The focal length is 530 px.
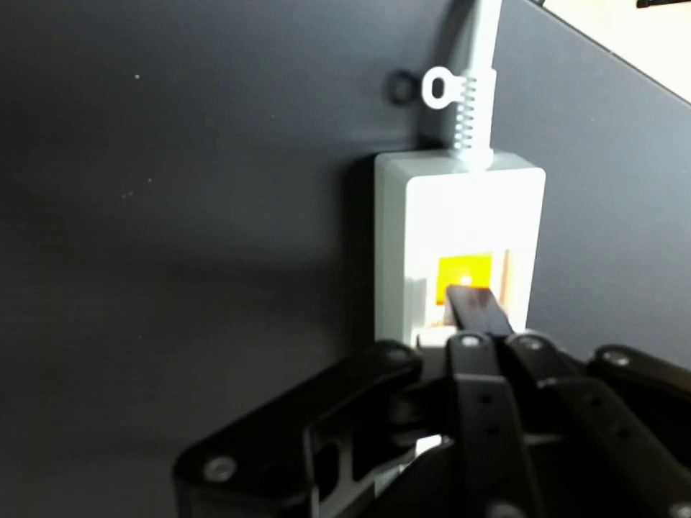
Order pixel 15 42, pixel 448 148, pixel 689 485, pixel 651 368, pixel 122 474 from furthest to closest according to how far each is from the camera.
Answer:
pixel 122 474, pixel 448 148, pixel 15 42, pixel 651 368, pixel 689 485

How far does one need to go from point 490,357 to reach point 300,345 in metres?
0.12

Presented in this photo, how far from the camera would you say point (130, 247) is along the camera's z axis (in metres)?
0.19

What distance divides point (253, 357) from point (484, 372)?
128mm

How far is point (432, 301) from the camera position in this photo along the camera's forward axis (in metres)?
0.18

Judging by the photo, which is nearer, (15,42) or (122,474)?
(15,42)

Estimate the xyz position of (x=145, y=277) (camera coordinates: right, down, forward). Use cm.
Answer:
(-7.2, 0.7, 19.6)

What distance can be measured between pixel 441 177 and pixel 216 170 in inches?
3.08

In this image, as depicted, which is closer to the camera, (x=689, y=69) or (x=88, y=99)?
(x=88, y=99)

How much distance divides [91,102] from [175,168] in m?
0.03

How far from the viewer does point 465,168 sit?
17.2 cm

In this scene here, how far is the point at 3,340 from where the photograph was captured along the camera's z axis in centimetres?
19.4

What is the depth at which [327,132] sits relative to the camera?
0.19 metres

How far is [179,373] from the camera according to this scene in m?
0.21

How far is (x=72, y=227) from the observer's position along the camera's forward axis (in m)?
0.18

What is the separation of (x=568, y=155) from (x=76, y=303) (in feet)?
0.65

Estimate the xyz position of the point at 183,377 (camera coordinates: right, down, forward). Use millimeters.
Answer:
(-65, 48, 216)

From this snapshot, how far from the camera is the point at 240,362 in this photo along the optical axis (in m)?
0.22

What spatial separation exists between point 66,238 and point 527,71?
0.575 feet

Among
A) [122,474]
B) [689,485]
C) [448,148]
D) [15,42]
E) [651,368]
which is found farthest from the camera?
[122,474]

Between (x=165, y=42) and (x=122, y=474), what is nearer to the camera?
(x=165, y=42)

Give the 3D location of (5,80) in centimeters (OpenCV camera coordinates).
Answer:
(-10.1, -5.3, 16.4)

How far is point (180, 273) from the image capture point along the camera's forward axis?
7.82 inches
